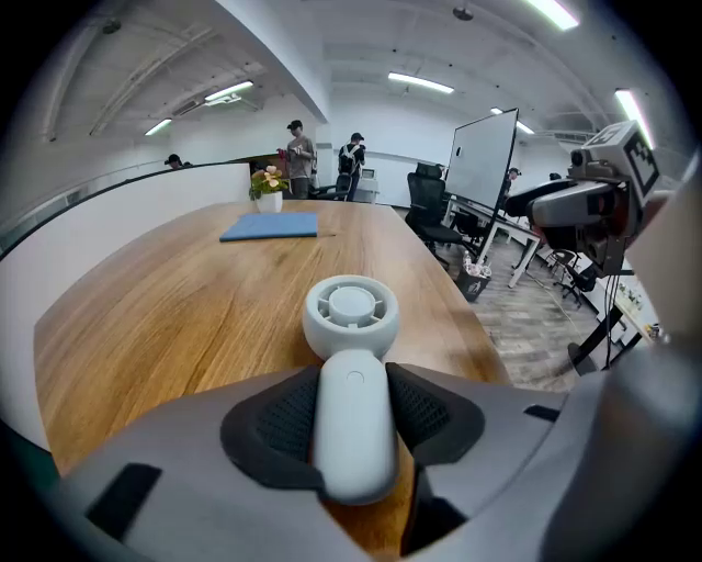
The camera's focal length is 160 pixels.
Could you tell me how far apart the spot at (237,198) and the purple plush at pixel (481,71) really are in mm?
purple plush not found
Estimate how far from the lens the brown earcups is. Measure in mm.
not in view
